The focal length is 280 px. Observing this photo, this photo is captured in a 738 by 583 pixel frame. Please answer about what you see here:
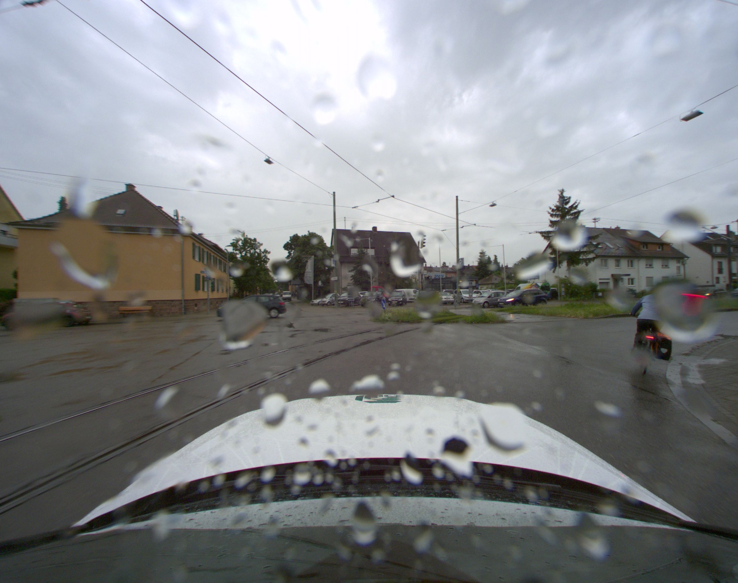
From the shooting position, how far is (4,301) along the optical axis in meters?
18.9

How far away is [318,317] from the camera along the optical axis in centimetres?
1663

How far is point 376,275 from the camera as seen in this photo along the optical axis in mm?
49019

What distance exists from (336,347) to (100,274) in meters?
24.1

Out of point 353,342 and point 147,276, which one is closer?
point 353,342

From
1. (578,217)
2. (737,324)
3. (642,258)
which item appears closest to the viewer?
(737,324)

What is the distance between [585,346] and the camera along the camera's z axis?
24.4 feet

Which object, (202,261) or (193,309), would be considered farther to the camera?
(202,261)

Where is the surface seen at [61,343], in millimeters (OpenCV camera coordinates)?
(-10701, 1795, 9447)

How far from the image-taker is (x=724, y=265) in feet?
164

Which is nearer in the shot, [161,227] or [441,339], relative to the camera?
[441,339]

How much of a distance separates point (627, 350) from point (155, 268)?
28053 millimetres

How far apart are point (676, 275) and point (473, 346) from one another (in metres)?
61.2

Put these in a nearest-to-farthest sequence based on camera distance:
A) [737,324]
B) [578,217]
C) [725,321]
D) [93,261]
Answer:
[737,324]
[725,321]
[93,261]
[578,217]

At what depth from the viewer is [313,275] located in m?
39.8

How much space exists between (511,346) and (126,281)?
2701 centimetres

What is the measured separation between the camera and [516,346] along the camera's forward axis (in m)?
7.36

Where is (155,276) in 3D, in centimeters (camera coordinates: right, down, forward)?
(-1749, -104, 2212)

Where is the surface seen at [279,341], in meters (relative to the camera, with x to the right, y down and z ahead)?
(-2.88, 1.54, 8.41)

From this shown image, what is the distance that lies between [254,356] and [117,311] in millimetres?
22505

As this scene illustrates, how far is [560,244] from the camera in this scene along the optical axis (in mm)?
37503

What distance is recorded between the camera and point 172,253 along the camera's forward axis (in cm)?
2248

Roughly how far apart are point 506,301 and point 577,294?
20430mm
